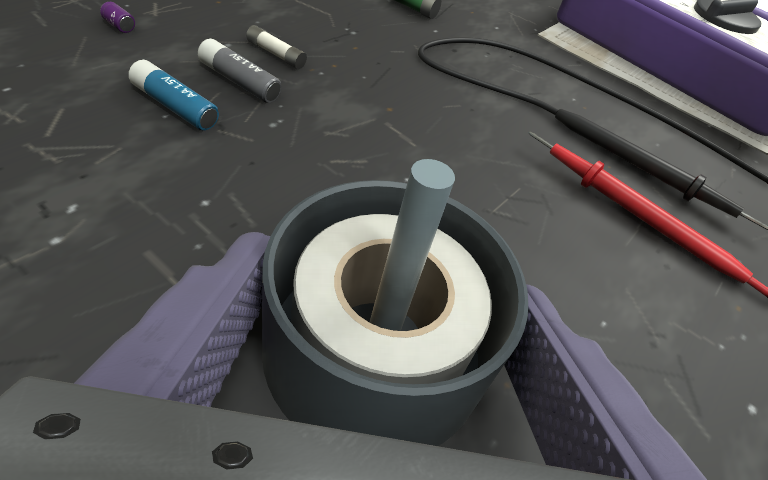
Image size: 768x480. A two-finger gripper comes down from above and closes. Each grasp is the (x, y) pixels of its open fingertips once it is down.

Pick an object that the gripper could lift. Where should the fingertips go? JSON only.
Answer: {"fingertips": [[257, 62], [291, 43]]}

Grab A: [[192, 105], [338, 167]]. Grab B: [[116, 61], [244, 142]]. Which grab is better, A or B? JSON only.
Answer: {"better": "B", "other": "finger_hits_object"}

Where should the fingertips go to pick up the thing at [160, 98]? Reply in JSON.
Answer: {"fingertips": [[143, 117], [199, 88]]}

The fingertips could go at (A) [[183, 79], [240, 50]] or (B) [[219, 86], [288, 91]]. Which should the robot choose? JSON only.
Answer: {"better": "A", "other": "slips"}

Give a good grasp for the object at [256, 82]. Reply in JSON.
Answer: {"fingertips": [[195, 51], [278, 107]]}

